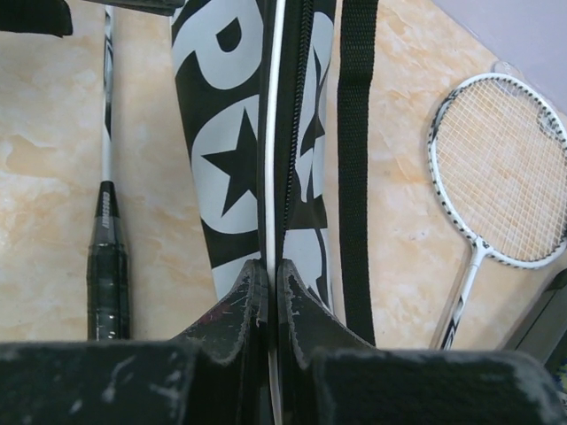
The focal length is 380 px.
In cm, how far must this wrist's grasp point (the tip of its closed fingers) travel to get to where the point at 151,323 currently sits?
14.9

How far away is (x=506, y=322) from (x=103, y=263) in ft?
1.144

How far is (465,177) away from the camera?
15.65 inches

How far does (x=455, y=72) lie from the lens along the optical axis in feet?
1.486

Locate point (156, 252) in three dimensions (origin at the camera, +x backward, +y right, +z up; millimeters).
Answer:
(-275, -92, -29)

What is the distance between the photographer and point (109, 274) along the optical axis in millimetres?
242

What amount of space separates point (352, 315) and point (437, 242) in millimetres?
158

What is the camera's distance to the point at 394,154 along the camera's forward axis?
0.378m

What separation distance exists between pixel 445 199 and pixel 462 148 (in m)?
0.079

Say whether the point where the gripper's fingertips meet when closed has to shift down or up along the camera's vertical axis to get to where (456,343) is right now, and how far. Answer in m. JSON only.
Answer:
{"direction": "down", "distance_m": 0.092}

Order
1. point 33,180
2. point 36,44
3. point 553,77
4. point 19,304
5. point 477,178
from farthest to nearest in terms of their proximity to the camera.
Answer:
1. point 553,77
2. point 477,178
3. point 36,44
4. point 33,180
5. point 19,304

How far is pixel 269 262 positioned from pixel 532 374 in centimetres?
10.3

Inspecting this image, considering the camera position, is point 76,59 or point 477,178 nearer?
point 76,59

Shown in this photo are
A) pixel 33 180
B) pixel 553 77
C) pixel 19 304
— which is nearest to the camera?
pixel 19 304

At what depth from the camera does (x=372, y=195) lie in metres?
0.352

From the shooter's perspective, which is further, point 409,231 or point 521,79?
point 521,79

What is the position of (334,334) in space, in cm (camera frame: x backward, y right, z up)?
(-7.9, 1.1, -2.5)

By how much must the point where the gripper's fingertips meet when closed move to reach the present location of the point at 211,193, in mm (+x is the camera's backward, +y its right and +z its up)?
(-132, -49, 35)

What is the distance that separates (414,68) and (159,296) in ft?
1.180

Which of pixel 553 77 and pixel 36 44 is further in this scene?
pixel 553 77

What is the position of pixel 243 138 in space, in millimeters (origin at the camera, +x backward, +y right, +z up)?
(-267, -28, 51)

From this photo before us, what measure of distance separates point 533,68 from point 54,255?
55.9 cm

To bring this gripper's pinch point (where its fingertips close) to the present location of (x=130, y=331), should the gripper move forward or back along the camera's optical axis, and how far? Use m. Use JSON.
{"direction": "forward", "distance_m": 0.104}

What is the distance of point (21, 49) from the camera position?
29.4 centimetres

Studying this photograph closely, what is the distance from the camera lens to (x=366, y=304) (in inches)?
9.53

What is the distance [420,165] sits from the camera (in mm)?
385

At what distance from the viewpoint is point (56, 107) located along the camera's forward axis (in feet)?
0.944
